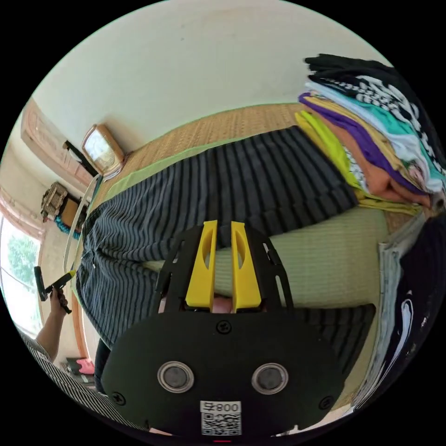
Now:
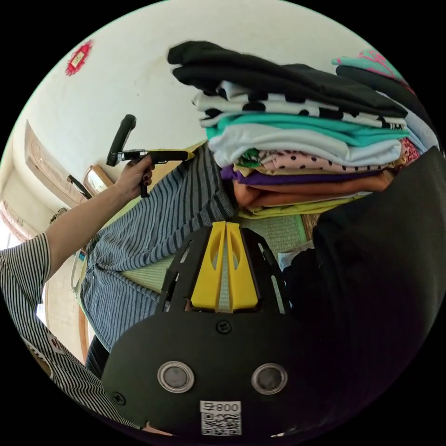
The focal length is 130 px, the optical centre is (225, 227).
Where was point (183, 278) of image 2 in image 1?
on the gripper
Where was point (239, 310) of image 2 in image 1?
on the gripper
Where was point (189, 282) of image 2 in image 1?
on the gripper
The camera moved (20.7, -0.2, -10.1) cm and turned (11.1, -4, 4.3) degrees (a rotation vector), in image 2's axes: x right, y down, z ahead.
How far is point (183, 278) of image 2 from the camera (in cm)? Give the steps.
Same point in image 1: it moves with the camera, so can't triangulate
Depth ≈ 6.9 cm
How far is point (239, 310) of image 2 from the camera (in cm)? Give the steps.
Same point in image 1: it moves with the camera, so can't triangulate
Depth ≈ 5.9 cm
